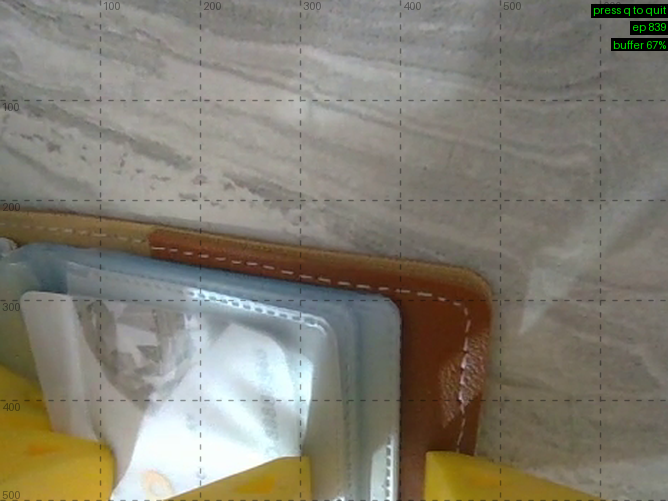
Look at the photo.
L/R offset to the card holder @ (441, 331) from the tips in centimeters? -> 1.0 centimeters right.
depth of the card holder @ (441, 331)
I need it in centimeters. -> Around 8.1 centimeters.
